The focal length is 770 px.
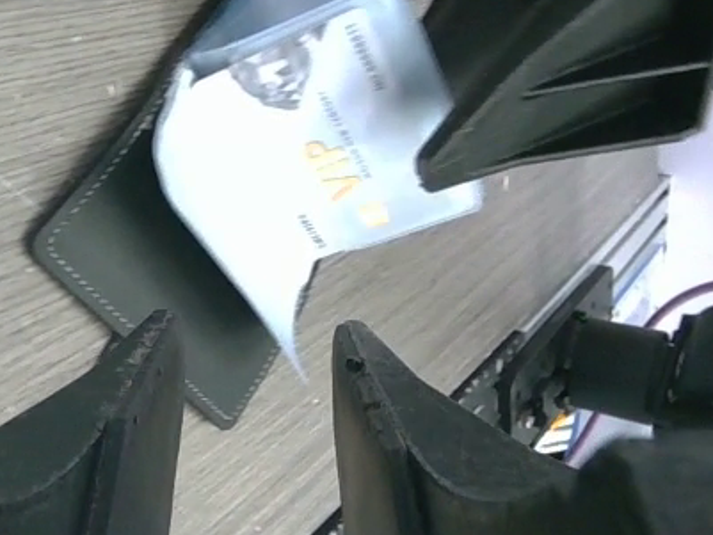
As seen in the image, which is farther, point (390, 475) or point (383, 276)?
point (383, 276)

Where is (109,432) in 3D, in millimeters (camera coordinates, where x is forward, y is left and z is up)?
(84, 28, -19)

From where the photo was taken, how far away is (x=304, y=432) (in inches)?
12.07

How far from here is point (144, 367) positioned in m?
0.108

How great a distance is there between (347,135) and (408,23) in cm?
3.7

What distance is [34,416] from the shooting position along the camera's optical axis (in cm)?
8.9

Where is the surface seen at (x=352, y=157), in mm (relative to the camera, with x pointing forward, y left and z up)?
(233, 2, 33)

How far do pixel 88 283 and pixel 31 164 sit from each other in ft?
0.117

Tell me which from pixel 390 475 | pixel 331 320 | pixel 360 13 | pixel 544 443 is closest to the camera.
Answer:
pixel 390 475

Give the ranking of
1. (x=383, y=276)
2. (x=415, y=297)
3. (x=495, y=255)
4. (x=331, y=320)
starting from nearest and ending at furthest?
1. (x=331, y=320)
2. (x=383, y=276)
3. (x=415, y=297)
4. (x=495, y=255)

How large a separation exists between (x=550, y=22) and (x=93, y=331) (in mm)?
145

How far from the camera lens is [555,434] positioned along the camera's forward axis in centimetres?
54.0

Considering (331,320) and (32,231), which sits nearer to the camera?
(32,231)

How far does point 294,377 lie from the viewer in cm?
29.5

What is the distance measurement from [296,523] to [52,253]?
17.1 cm

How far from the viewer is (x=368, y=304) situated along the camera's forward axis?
0.333 metres

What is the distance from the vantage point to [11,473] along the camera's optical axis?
69 mm

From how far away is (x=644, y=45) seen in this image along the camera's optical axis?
0.699ft

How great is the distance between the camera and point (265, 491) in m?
0.289

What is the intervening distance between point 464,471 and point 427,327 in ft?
1.025

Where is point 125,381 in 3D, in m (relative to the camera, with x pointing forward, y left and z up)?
(0.102, 0.032, -0.016)

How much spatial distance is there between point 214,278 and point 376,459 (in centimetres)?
16.3

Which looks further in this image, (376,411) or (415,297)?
(415,297)
